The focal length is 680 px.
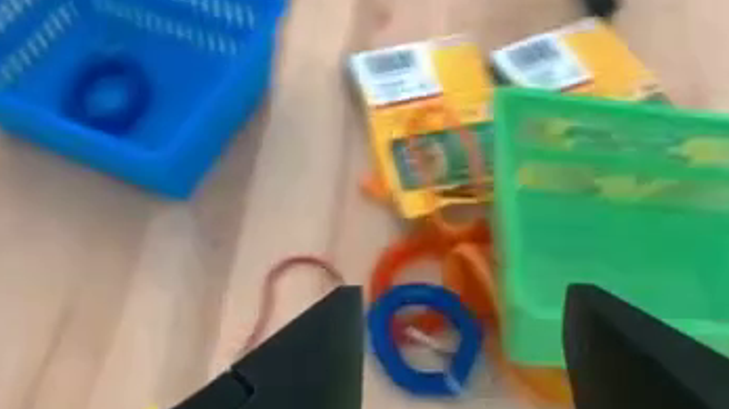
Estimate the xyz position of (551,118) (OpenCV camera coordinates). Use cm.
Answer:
(8.2, -3.8, 29.2)

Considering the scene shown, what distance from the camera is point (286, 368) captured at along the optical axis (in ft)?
0.245

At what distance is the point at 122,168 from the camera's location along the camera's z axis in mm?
323

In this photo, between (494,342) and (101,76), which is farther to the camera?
(101,76)

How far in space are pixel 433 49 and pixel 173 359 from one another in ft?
0.698

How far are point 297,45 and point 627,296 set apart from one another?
0.753ft

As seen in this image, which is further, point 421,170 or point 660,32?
point 660,32

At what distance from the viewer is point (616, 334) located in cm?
8.3

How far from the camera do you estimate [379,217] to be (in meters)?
0.333

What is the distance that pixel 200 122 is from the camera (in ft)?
1.002

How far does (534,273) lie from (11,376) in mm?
232

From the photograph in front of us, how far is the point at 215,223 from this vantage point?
0.334 m

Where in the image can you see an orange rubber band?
[435,261]

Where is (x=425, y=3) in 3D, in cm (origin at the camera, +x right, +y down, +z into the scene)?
(3.8, -12.5, 41.5)

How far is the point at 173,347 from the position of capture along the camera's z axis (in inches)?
11.81

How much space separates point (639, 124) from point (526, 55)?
99mm

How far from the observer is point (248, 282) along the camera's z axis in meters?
0.317

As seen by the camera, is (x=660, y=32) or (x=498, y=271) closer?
(x=498, y=271)

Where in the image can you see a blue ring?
(425,334)
